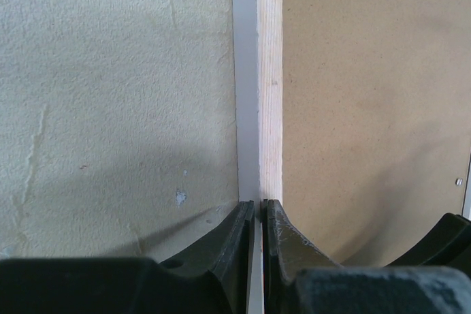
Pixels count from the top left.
Prompt: On which side, left or right, of the fingers is the brown hardboard backing sheet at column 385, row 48? Return JSON.
Response: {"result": "right"}

Prompt: remaining TCP advance to the brown hardboard backing sheet in inches? Return JSON.
Response: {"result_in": 5.1}

